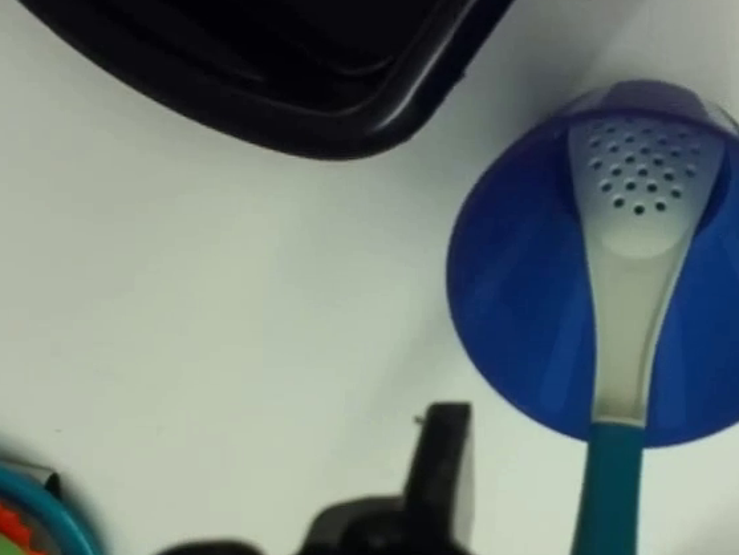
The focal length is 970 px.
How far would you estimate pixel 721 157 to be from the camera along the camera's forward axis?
194 mm

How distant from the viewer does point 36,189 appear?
329 mm

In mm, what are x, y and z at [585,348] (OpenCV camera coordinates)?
(52, 17, 227)

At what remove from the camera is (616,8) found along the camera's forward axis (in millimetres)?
256

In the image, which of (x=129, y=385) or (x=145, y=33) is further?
(x=129, y=385)

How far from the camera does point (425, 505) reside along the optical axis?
125 millimetres

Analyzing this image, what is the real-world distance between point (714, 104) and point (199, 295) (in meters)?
0.176

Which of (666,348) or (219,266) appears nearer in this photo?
(666,348)

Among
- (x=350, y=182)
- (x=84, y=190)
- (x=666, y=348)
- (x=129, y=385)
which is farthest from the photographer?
(x=129, y=385)

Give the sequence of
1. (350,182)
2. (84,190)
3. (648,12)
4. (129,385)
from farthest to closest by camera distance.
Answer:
(129,385), (84,190), (350,182), (648,12)

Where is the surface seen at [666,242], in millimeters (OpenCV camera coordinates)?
(61, -7, 194)

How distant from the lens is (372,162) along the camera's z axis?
0.295m

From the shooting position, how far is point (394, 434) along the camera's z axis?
0.338m

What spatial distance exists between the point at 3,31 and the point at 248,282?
99 mm

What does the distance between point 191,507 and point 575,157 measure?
9.08 inches

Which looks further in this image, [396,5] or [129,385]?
[129,385]

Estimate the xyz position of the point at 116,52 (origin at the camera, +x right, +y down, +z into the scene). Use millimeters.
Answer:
(-62, -57, 264)

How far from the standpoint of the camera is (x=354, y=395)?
13.17 inches

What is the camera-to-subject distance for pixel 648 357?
0.190 metres

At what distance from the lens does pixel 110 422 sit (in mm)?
366

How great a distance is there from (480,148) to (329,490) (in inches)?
5.66

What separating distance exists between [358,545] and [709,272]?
124 mm

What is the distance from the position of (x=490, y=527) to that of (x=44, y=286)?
0.172 meters
